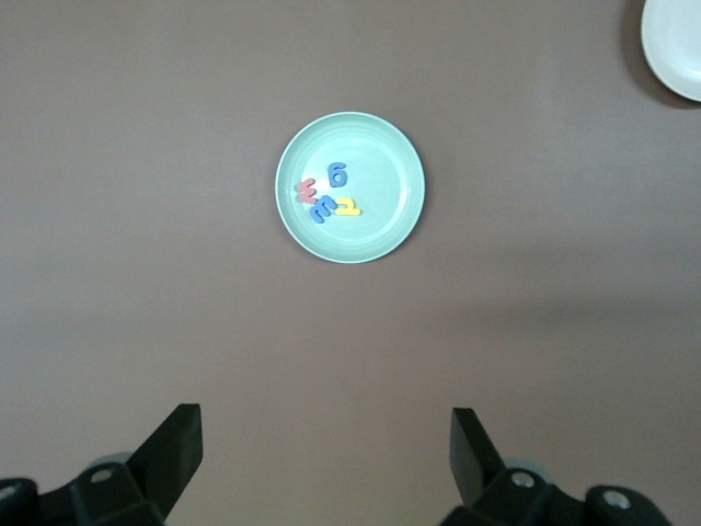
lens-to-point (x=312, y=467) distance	65 centimeters
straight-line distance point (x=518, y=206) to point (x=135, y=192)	54 centimeters
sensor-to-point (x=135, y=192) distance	61 centimeters
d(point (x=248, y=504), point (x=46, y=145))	62 centimeters
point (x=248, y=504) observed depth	67 centimeters
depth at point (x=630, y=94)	55 centimeters
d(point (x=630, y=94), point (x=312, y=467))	69 centimeters
